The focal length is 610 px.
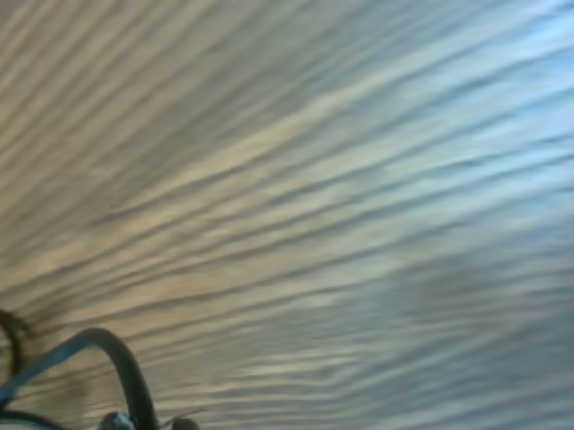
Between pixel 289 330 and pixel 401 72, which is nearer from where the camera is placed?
pixel 401 72

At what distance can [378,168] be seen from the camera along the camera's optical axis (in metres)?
0.172

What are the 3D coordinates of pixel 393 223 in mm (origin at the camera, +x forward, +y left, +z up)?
(172, -27, -2)

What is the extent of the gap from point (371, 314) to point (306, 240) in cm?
2.7

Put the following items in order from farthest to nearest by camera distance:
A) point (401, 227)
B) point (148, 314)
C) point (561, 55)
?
point (148, 314) > point (401, 227) > point (561, 55)

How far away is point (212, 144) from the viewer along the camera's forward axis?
19.4 centimetres

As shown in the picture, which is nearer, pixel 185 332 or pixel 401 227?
pixel 401 227

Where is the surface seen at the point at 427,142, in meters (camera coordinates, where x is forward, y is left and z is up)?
(0.165, -0.034, 0.018)

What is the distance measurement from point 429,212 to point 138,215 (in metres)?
0.098

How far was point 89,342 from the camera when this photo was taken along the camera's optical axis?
227 millimetres

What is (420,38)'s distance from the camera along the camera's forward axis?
16.3cm

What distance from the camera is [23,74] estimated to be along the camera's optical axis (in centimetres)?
22.9

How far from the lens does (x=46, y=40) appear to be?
0.727ft

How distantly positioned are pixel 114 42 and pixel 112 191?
52 millimetres

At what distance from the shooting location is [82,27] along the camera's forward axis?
0.212 m

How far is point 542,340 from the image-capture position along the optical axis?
0.159 metres

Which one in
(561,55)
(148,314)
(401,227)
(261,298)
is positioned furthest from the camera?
(148,314)

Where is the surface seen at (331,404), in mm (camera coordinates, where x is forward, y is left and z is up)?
(186, -12, -56)

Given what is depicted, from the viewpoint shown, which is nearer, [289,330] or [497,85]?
[497,85]

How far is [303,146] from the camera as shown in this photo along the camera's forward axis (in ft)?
0.592

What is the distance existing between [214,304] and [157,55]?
3.32 inches

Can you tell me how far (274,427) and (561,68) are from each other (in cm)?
12.7

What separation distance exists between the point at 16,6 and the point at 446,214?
0.178 meters
